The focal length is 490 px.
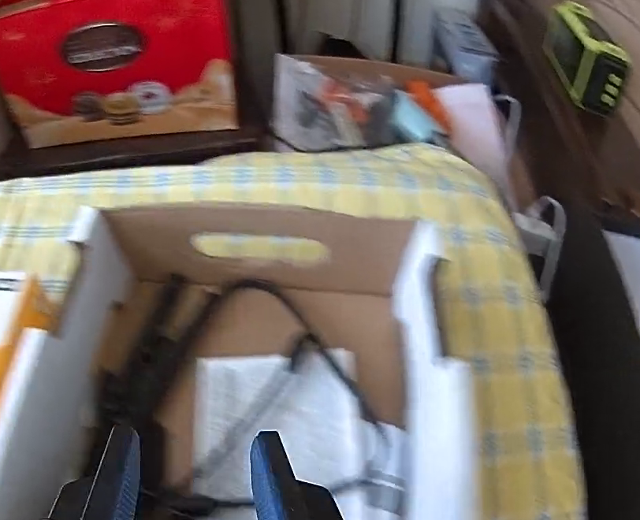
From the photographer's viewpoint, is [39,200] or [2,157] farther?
[2,157]

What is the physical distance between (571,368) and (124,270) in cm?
30.5

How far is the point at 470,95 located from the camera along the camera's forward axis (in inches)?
28.44

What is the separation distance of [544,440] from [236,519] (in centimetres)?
16.7

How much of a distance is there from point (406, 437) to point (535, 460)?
7.9 centimetres

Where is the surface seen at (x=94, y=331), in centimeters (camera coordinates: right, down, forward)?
(-11.5, 3.6, 22.9)

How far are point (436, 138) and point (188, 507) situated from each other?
55.3 centimetres

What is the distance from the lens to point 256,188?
332 millimetres

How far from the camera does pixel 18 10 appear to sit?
0.474m

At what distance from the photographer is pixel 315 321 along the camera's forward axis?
0.265 metres

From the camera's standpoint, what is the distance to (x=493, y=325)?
0.908 ft

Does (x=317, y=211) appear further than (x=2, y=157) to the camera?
No

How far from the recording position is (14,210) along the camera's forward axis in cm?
31.1

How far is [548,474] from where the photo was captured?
0.722 feet

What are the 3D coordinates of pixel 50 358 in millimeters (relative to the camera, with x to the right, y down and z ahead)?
(-118, 43, 188)

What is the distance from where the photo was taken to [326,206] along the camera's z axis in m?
0.329

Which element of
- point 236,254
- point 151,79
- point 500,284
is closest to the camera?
point 236,254

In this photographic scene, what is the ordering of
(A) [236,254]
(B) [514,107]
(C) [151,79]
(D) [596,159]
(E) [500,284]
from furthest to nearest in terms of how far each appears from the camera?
(B) [514,107]
(C) [151,79]
(D) [596,159]
(E) [500,284]
(A) [236,254]

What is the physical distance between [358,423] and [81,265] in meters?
0.156

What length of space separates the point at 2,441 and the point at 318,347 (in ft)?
0.520

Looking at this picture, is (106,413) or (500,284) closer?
(106,413)

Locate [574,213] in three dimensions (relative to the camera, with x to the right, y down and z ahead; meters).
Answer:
(0.277, -0.056, 0.472)

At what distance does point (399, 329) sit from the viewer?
0.263 m
